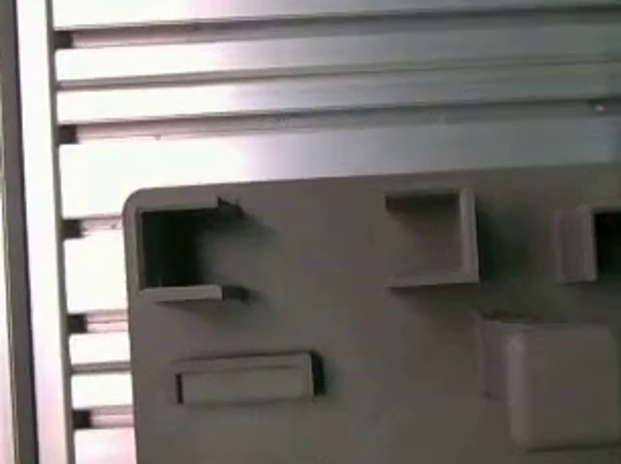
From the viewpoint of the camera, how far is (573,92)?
1.099 ft

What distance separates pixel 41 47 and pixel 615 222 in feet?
0.814

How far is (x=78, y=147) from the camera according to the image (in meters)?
0.355

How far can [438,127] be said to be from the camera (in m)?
0.339

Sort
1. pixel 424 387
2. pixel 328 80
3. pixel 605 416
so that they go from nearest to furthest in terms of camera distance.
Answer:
pixel 605 416, pixel 424 387, pixel 328 80

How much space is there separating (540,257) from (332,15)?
0.134 m

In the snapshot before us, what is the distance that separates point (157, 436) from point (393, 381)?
3.90 inches

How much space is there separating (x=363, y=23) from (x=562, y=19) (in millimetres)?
85

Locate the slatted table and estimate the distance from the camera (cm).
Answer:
(434, 13), 34.4 cm

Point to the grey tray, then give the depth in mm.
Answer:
(371, 458), 325 mm

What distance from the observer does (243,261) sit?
338mm

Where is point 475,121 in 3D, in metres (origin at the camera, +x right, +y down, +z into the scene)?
(0.070, -0.047, 0.339)

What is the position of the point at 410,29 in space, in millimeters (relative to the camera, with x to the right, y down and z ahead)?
(43, -85, 345)

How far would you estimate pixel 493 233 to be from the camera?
0.328 meters

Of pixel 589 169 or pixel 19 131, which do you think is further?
pixel 19 131

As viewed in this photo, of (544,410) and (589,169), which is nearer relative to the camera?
(544,410)

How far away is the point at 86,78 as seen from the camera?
0.358 metres

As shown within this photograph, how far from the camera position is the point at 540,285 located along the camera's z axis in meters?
0.324

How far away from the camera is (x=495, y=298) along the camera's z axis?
1.068ft
